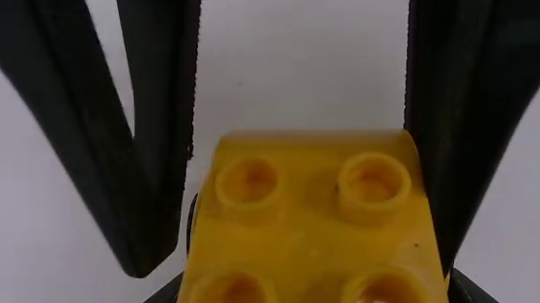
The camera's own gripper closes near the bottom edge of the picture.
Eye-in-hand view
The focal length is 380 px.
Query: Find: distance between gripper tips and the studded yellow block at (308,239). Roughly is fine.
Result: 4 centimeters
